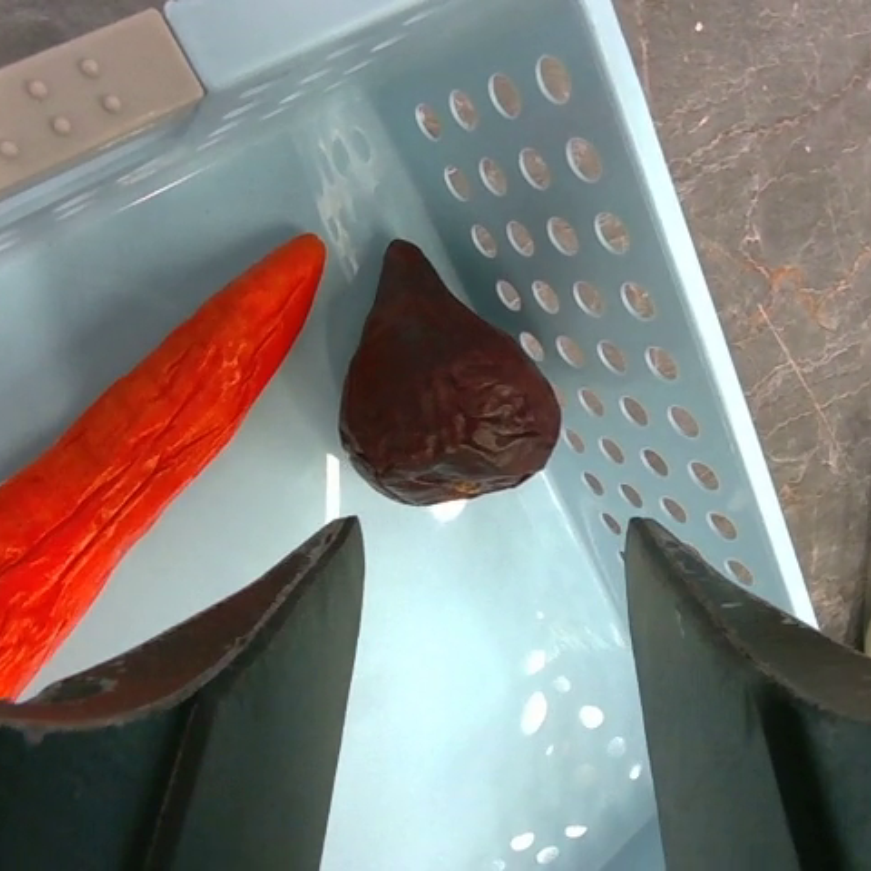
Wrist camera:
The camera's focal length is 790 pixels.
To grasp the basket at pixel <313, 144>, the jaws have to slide left.
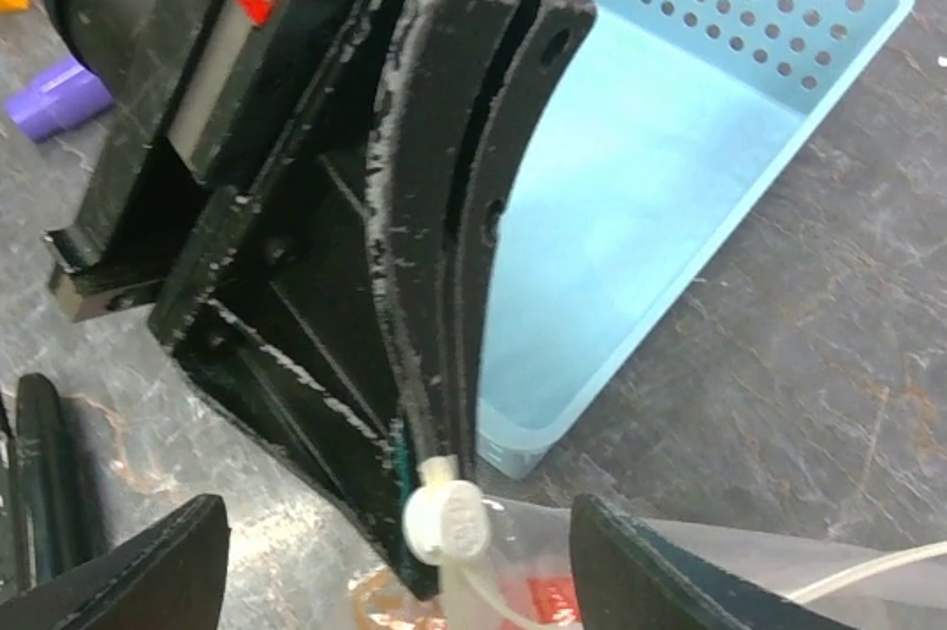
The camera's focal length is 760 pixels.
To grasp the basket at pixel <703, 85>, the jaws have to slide right.
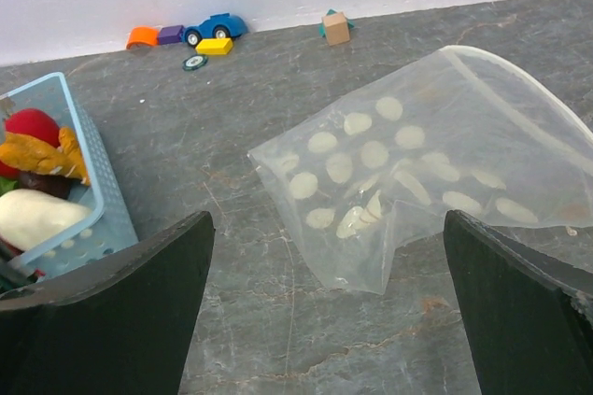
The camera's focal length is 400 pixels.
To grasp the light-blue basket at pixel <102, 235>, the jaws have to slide left.
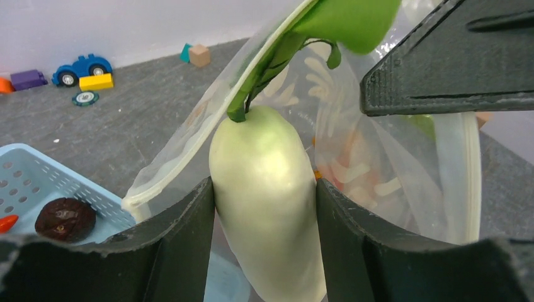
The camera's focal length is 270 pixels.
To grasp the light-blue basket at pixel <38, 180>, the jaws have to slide left.
